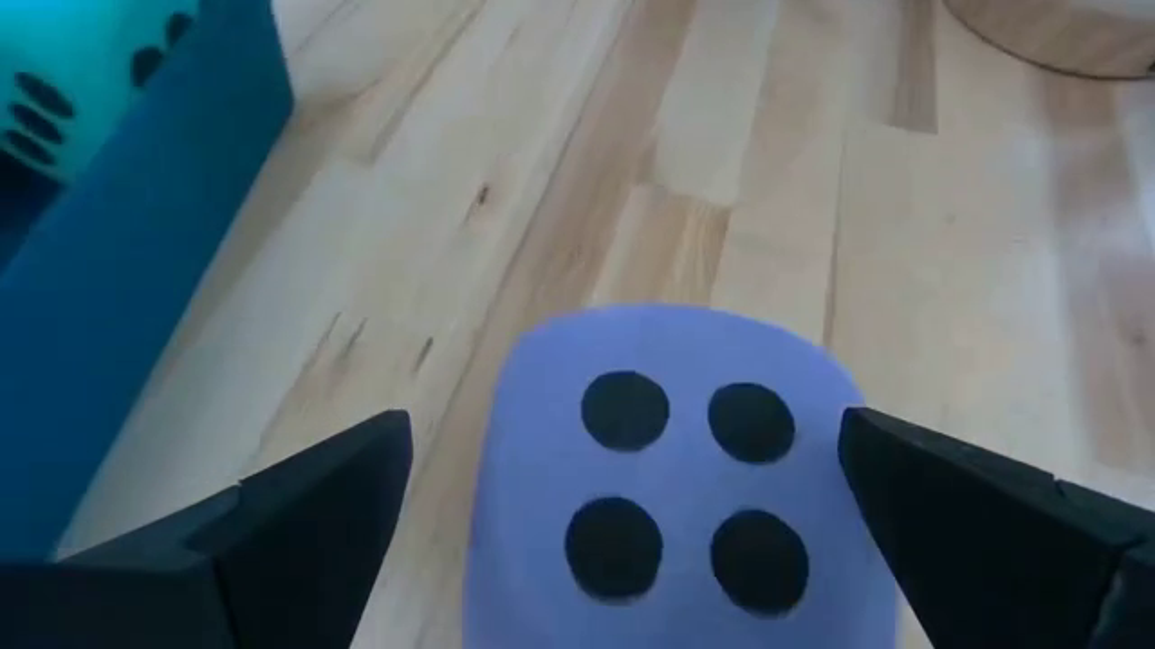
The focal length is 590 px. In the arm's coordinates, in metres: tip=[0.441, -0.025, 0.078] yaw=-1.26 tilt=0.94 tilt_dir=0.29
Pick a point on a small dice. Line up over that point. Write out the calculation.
Small dice: at (85, 47)
Spot straight below the gripper: (607, 543)
Offset right in the image ~ -0.161 m
Offset up in the image ~ 0.124 m
Image right, in the arm's axes = (cos(yaw), sin(yaw)) = (cos(-1.26), sin(-1.26)) = (0.306, -0.952)
Image up, in the arm's axes = (-sin(yaw), cos(yaw)) = (0.952, 0.306)
Move = offset right * image right + offset up * image up = -0.161 * (0.306, -0.952) + 0.124 * (0.952, 0.306) = (0.069, 0.191) m
New position = tip + move = (0.441, -0.025) + (0.069, 0.191) = (0.510, 0.166) m
Length of the move = sqrt(0.069**2 + 0.191**2) = 0.203 m
Already lined up (within 0.02 m)? 0.203 >= 0.02, so no
